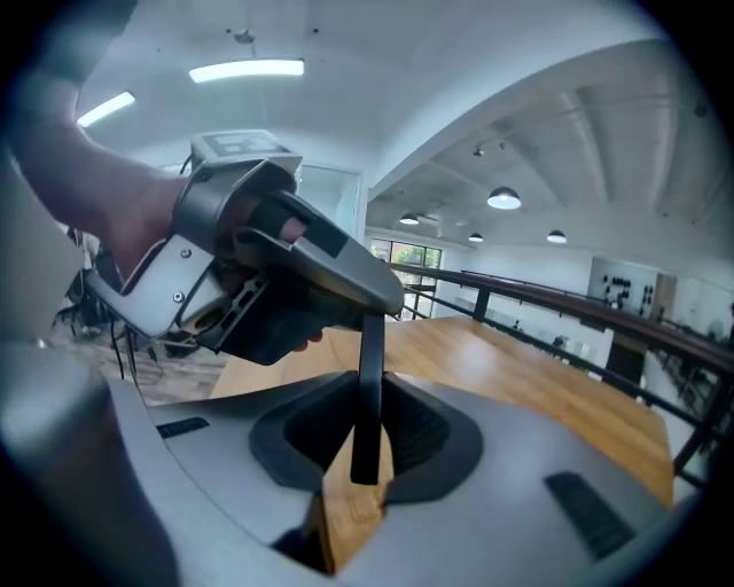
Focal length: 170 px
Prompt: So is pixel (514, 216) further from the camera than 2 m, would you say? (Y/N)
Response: Y

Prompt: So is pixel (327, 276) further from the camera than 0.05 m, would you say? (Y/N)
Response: Y

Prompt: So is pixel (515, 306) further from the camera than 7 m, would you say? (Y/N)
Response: N

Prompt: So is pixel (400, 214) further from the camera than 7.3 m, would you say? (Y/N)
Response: N

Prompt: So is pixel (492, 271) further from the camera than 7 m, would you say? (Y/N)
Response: N

